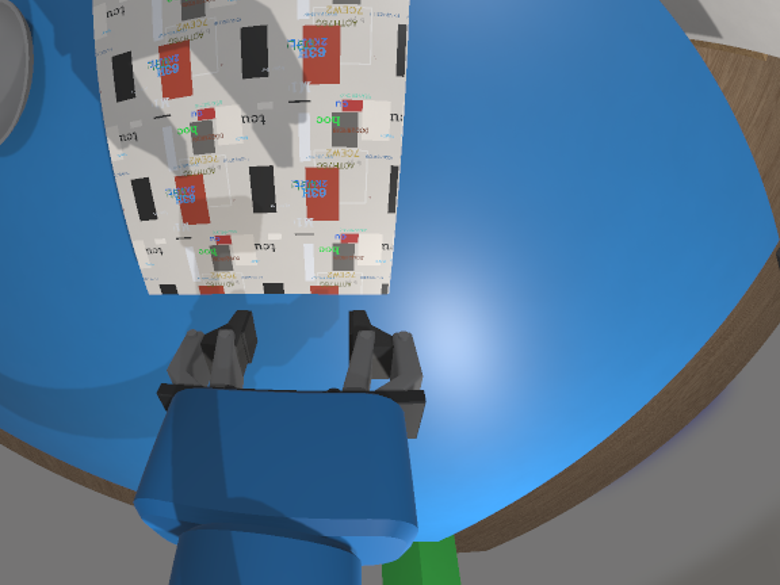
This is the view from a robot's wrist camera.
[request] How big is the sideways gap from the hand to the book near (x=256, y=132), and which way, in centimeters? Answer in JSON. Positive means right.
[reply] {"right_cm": -2.4}
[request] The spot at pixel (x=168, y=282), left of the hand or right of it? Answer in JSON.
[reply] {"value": "left"}
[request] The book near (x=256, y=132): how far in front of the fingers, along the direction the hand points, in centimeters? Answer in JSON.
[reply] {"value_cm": 5.4}
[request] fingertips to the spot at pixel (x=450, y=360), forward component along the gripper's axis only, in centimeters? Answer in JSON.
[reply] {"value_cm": 8.0}
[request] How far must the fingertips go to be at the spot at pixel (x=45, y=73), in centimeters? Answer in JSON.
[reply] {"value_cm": 23.6}
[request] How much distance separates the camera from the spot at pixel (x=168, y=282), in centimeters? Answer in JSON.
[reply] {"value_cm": 21.3}
